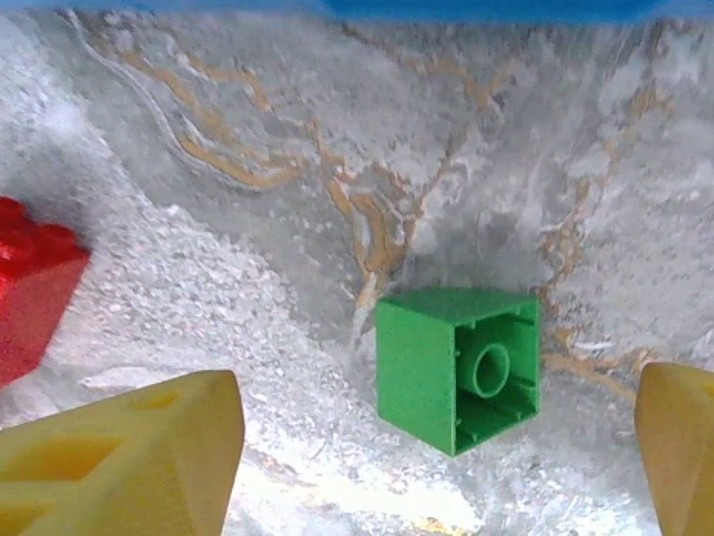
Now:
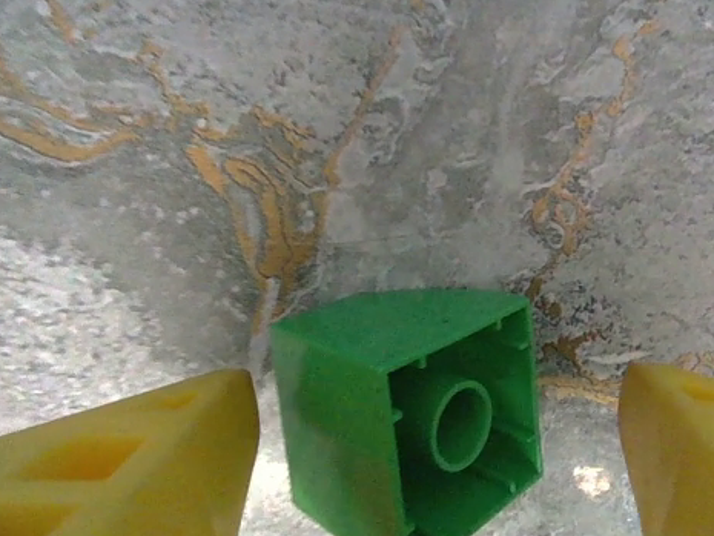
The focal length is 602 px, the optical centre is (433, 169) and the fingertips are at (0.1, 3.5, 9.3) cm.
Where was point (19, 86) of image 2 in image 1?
[228, 137]
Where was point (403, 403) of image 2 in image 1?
[459, 348]
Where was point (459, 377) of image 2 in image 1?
[492, 341]
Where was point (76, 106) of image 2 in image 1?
[261, 152]
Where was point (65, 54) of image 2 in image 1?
[259, 119]
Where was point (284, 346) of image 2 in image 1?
[384, 314]
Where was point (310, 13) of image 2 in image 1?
[415, 106]
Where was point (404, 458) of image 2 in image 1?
[457, 382]
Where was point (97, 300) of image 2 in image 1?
[259, 276]
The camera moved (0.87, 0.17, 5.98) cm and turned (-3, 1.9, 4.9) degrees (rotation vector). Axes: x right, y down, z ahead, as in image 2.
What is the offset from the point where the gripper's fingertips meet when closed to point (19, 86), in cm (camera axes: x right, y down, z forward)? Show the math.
In image 1: (228, 137)
Lens distortion: small
Corrected for the turn = (228, 137) rotated by (3, -1.9, -4.9) degrees = (201, 124)
Disparity in x = 201 − 19 = 182 px
Pixels from centre = 201 − 433 = -232 px
Depth = (focal length × move right − pixels from centre × move ahead) / disparity = (602 × 0.87 − (-232) × 5.98) / 182 = (523.74 − (-1387.36)) / 182 = 1911.1 / 182 = 10.5 cm
Right of the camera = (x − centre x) × depth / focal length = (19 − 433) × 10.5 / 602 = -7.2 cm
Down from the camera = (y − centre y) × depth / focal length = (86 − 169) × 10.5 / 602 = -1.4 cm
Offset = (right, down, depth) − fingertips = (-7.2, -1.4, 10.5) − (0.1, 3.5, 9.3) = (-7.3, -4.9, 1.2) cm
Would the fingertips close on that exact spot? no
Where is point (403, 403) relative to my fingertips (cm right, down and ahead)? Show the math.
In image 1: (459, 348)
Lens distortion: small
Corrected for the turn = (459, 348) rotated by (3, -1.9, -4.9) degrees = (452, 312)
Disparity in y = 312 − 403 = -91 px
Pixels from centre = 312 − 169 = 143 px
Depth = (focal length × move down − pixels from centre × move ahead) / disparity = (602 × 0.17 − 143 × 5.98) / (-91) = (102.34 − 855.14) / (-91) = -752.8 / (-91) = 8.3 cm
Right of the camera = (x − centre x) × depth / focal length = (403 − 433) × 8.3 / 602 = -0.4 cm
Down from the camera = (y − centre y) × depth / focal length = (403 − 169) × 8.3 / 602 = 3.2 cm
Offset = (right, down, depth) − fingertips = (-0.4, 3.2, 8.3) − (0.1, 3.5, 9.3) = (-0.5, -0.3, -1.0) cm
Would the fingertips close on that exact spot? yes
